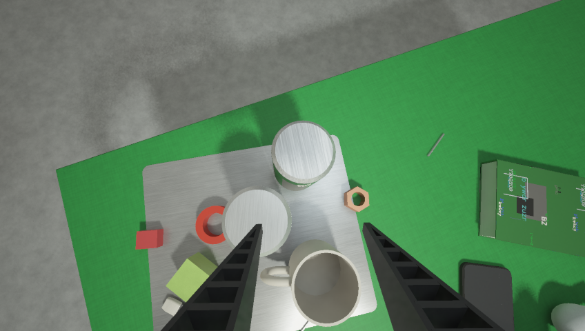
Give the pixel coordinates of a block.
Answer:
(149, 238)

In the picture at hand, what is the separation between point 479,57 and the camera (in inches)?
15.47

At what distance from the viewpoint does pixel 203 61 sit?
1.32 metres

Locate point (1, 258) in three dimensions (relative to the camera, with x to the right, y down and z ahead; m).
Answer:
(-1.443, 0.459, 1.068)

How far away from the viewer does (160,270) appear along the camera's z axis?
0.30m

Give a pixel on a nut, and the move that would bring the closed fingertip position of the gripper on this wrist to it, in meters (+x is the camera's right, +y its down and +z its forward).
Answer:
[362, 196], offset (0.093, 0.010, 0.194)

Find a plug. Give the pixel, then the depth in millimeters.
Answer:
(172,305), 285 millimeters

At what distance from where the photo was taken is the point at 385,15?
1463 mm

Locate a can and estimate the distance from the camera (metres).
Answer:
[302, 154], 0.214 metres

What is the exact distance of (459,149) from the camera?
358 millimetres

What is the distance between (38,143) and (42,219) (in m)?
0.42

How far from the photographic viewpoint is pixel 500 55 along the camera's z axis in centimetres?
39.6

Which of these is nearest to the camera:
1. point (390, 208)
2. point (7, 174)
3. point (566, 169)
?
point (390, 208)

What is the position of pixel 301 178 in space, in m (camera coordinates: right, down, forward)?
(0.009, 0.012, 0.210)

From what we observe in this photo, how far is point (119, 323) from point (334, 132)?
0.40m

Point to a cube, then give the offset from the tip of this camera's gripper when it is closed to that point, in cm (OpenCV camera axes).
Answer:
(191, 276), offset (-13.6, 9.8, 13.5)

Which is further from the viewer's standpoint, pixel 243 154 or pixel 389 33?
pixel 389 33

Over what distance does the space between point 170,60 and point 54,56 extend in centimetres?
66.7

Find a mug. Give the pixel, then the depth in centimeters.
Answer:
(319, 283), 30.4 centimeters

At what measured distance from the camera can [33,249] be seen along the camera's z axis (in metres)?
1.08

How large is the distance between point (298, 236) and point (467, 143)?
320 millimetres

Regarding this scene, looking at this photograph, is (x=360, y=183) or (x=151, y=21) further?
(x=151, y=21)

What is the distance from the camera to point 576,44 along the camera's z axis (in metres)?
0.41
